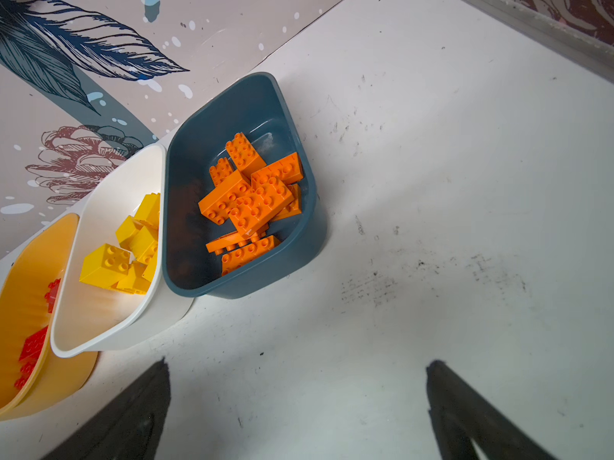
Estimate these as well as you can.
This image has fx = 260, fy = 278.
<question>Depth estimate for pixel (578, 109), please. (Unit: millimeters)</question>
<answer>The depth is 212 mm.</answer>
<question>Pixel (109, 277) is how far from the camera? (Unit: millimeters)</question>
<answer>Pixel (109, 277) sits about 303 mm away.</answer>
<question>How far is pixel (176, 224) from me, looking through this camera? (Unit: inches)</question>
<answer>Around 10.9 in.</answer>
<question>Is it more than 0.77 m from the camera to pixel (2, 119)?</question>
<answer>No</answer>
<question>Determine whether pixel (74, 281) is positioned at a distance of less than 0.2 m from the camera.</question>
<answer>No</answer>
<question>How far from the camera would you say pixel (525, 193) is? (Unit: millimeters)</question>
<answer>It's about 203 mm away.</answer>
